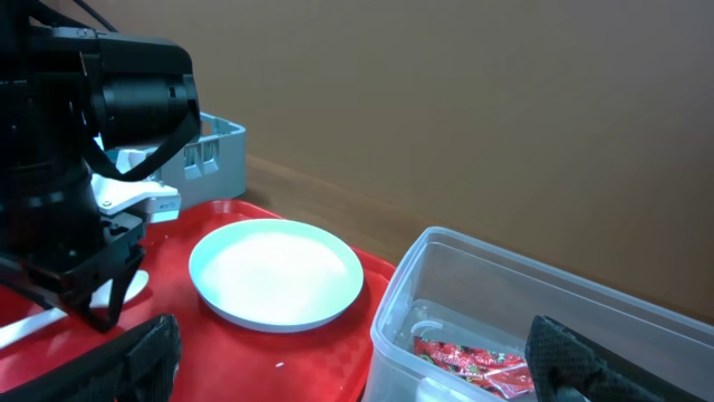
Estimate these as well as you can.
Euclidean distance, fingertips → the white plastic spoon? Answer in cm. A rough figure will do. Around 32cm to the white plastic spoon.
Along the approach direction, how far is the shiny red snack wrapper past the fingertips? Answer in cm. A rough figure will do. The shiny red snack wrapper is 16cm ahead.
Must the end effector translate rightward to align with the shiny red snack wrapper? yep
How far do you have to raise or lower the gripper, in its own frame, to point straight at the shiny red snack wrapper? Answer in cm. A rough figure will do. It's 20cm down.
